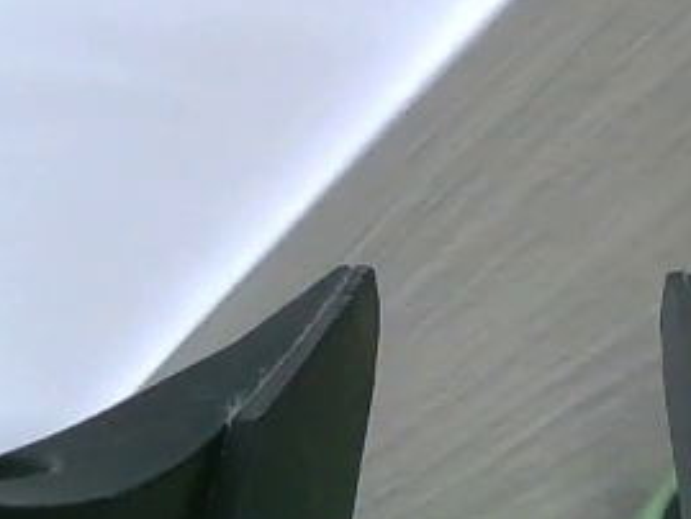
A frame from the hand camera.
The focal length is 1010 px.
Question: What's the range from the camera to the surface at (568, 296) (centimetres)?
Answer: Approximately 34.2 centimetres.

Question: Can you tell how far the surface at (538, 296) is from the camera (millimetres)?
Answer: Its depth is about 357 millimetres.

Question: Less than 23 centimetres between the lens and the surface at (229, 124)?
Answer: No

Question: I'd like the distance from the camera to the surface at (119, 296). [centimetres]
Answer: That's 59.4 centimetres.

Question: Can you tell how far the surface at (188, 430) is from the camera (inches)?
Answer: Roughly 3.6 inches from the viewpoint.

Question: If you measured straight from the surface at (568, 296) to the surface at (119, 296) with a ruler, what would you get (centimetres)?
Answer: About 32.1 centimetres, straight-line.

